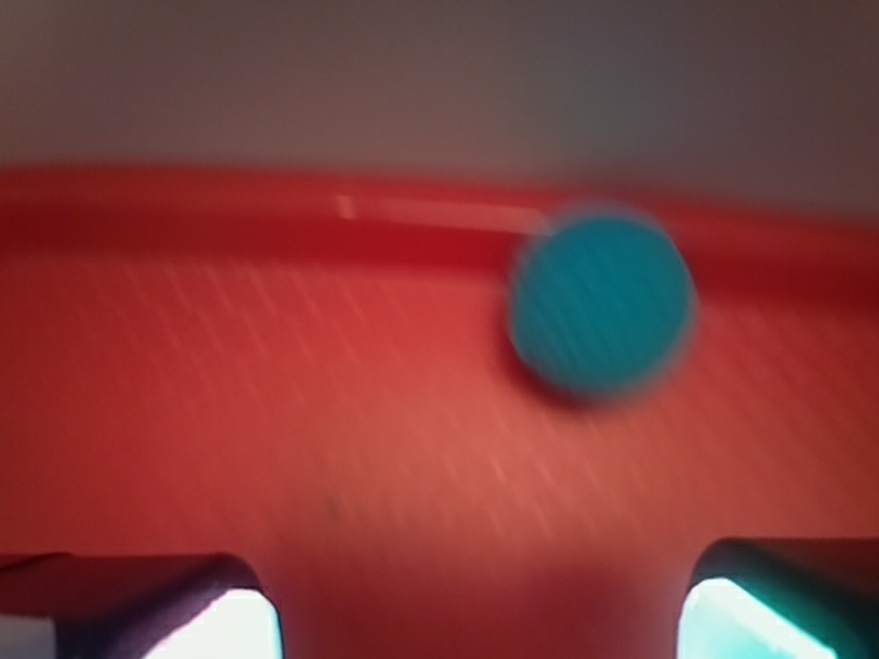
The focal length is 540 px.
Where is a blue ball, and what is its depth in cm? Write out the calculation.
Pixel: (601, 303)
Edges: (508, 303), (695, 303)
Span in the image = 695 - 508 = 187 px
True span ≈ 4.6 cm
Depth = focal length · true span / span in the image = 540 · 4.6 / 187 = 13.3 cm
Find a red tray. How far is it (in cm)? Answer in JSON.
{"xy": [295, 407], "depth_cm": 13.9}
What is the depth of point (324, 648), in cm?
12.9
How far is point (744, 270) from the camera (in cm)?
14.9
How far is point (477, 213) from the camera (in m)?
0.147
